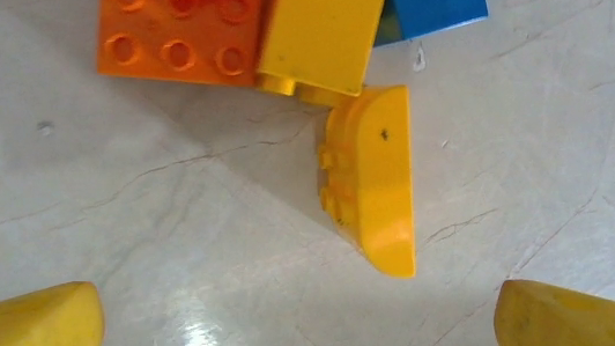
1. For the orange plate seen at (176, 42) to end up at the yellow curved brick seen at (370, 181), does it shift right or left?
Right.
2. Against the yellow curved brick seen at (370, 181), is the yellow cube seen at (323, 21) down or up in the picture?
Up.
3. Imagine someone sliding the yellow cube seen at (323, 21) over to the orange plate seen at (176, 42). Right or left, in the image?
Left.
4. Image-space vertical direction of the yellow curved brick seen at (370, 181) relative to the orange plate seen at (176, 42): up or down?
Down.
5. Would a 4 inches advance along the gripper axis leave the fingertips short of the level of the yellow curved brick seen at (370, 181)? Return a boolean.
False
